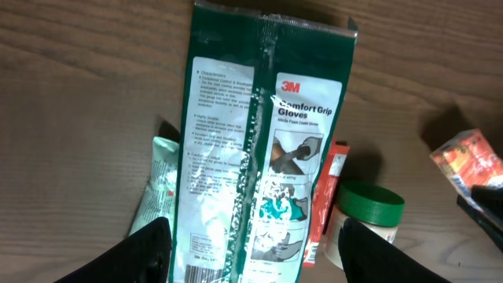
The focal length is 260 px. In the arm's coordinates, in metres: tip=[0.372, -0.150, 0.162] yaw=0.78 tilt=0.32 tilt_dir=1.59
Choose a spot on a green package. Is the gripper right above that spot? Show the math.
Green package: at (269, 61)
Spot straight below the gripper: (218, 148)
Gap right in the picture ~ 0.043 m
Gap up in the picture ~ 0.072 m
Picture right, in the arm's axes = (cos(yaw), sin(yaw)) = (cos(0.78), sin(0.78)) = (0.711, 0.703)
Picture up, in the arm's axes = (-sin(yaw), cos(yaw)) = (-0.703, 0.711)
Move = gap right * picture right + gap up * picture up = 0.043 * (0.711, 0.703) + 0.072 * (-0.703, 0.711) = (-0.020, 0.081) m
Goal = tip + move = (0.372, -0.150) + (-0.020, 0.081) = (0.352, -0.069) m
Distance to move = sqrt((-0.020)**2 + 0.081**2) = 0.083 m
Lined up (within 0.02 m)? 0.083 >= 0.02, so no
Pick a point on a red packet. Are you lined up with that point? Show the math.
Red packet: at (338, 152)
Spot straight below the gripper: (218, 148)
Gap right in the picture ~ 0.134 m
Gap up in the picture ~ -0.019 m
Picture right, in the arm's axes = (cos(yaw), sin(yaw)) = (cos(0.78), sin(0.78)) = (0.711, 0.703)
Picture up, in the arm's axes = (-sin(yaw), cos(yaw)) = (-0.703, 0.711)
Move = gap right * picture right + gap up * picture up = 0.134 * (0.711, 0.703) + (-0.019) * (-0.703, 0.711) = (0.109, 0.081) m
Goal = tip + move = (0.372, -0.150) + (0.109, 0.081) = (0.481, -0.069) m
Distance to move = sqrt(0.109**2 + 0.081**2) = 0.136 m
Lined up (within 0.02 m)? 0.136 >= 0.02, so no
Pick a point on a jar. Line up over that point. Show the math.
Jar: at (367, 203)
Spot straight below the gripper: (218, 148)
Gap right in the picture ~ 0.142 m
Gap up in the picture ~ -0.059 m
Picture right, in the arm's axes = (cos(yaw), sin(yaw)) = (cos(0.78), sin(0.78)) = (0.711, 0.703)
Picture up, in the arm's axes = (-sin(yaw), cos(yaw)) = (-0.703, 0.711)
Move = gap right * picture right + gap up * picture up = 0.142 * (0.711, 0.703) + (-0.059) * (-0.703, 0.711) = (0.142, 0.058) m
Goal = tip + move = (0.372, -0.150) + (0.142, 0.058) = (0.514, -0.092) m
Distance to move = sqrt(0.142**2 + 0.058**2) = 0.153 m
Lined up before the move (within 0.02 m)? 0.153 >= 0.02, so no
